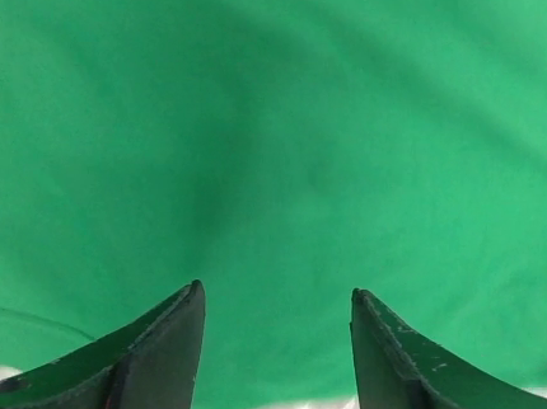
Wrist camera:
What is the distance between the surface at (515,399) and the surface at (419,51), measured point to point (cm)? No need to be exact. Just the number.
Answer:
18
Is it the surface at (468,60) or the surface at (101,38) that's farther from the camera?
Answer:
surface at (468,60)
The surface at (9,84) or the surface at (419,51): which one is farther away from the camera?
Answer:
surface at (419,51)
Any idea how far the surface at (101,38) is from the surface at (261,4) (cm)? No need to be exact. Just the number.
Answer:
6
Is it more than 8 centimeters from the camera to the surface at (261,4)?
Answer:
yep
